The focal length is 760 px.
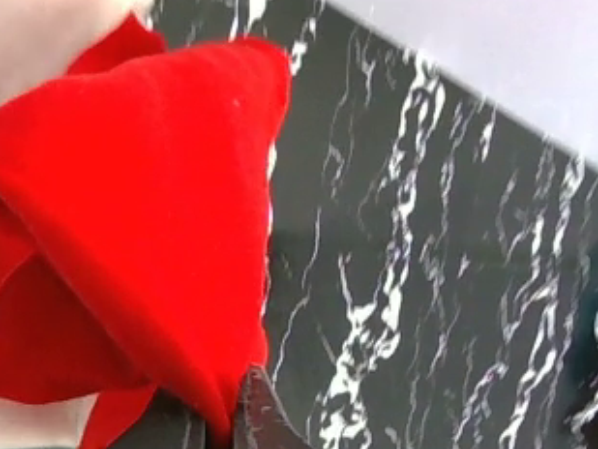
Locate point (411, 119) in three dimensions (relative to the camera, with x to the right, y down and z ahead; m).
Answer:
(0.080, -0.075, 0.559)

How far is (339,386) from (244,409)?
1.403 feet

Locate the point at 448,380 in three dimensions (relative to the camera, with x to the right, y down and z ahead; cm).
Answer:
(11.6, 12.3, 60.1)

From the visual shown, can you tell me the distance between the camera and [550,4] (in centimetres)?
44.7

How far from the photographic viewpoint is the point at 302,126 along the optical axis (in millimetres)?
491

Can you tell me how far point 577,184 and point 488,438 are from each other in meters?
0.244

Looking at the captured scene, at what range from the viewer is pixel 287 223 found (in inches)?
19.18

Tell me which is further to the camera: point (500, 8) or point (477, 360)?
point (477, 360)

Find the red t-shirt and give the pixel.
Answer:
[124,227]

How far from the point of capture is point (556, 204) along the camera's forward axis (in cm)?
68.8

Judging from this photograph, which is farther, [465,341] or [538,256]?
[538,256]

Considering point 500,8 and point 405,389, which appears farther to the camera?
point 405,389

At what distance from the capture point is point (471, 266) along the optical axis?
61.3cm

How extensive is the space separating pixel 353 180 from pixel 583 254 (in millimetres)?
307

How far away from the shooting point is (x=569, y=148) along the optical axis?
69.3cm

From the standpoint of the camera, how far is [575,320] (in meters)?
0.721

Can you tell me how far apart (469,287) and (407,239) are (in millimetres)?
86

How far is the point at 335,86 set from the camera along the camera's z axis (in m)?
0.509
